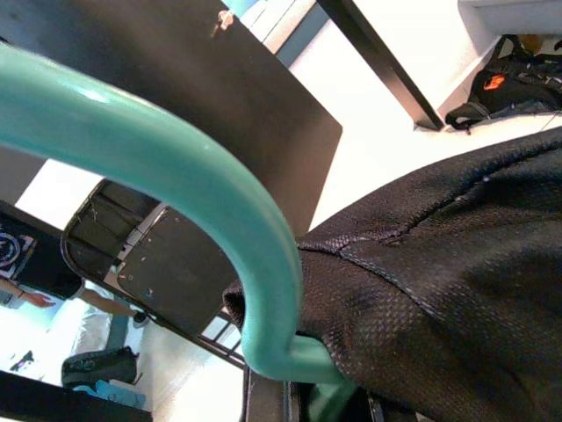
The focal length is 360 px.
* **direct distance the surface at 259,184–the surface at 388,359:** 39 millimetres
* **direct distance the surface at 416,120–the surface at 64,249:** 1250 millimetres
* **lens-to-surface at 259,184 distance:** 62 millimetres
